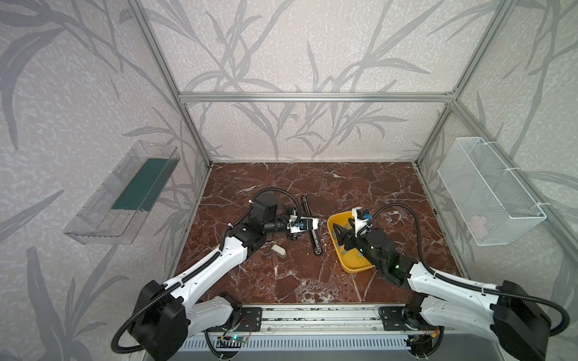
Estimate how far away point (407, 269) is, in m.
0.592
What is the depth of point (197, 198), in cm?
113.7
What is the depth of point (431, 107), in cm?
103.2
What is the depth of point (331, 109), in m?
1.044
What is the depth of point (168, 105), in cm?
92.5
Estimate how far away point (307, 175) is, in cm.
118.3
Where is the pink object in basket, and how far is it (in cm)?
(478, 222), 75.0 cm
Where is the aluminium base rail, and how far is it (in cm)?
(243, 318), 74.7 cm
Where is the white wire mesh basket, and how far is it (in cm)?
(487, 209), 79.9 cm
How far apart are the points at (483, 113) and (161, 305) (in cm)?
117.8
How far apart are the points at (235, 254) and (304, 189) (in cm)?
63.0
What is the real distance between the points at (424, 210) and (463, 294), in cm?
62.3
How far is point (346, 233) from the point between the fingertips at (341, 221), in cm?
9.3
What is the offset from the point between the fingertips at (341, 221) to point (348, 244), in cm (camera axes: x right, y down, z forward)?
0.7, 5.4, -9.5
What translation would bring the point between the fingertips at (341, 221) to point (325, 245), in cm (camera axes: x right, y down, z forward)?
-4.4, 12.3, 11.9
